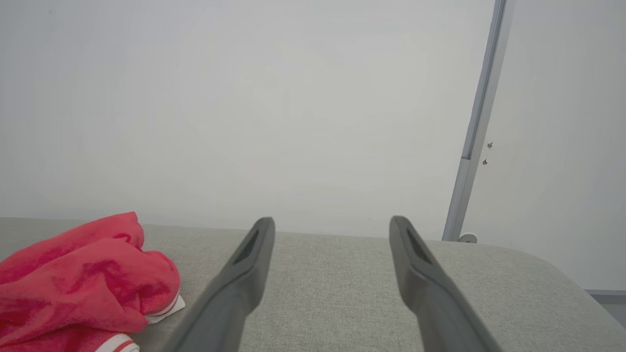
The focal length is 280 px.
distance from camera to the spot at pixel 164,0 - 0.481 m.
straight-line distance the garment at 67,292 to the spot at pixel 372,170 - 0.488 m.
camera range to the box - Not in this picture.
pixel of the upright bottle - No upright bottle in view.
the spot at pixel 376,134 to the spot at pixel 84,123 straight line - 0.569 m.
